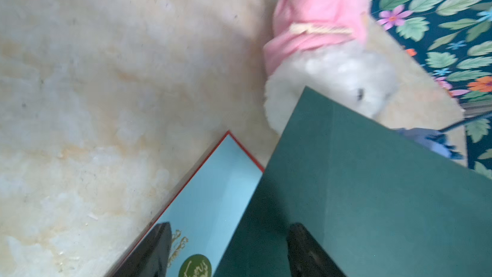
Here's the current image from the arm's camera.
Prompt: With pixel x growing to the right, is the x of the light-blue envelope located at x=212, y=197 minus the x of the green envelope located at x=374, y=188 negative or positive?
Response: negative

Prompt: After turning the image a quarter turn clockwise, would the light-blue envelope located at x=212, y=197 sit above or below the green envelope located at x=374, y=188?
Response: above

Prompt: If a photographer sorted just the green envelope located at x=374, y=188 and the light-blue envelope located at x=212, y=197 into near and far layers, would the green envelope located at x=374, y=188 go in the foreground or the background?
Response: the foreground

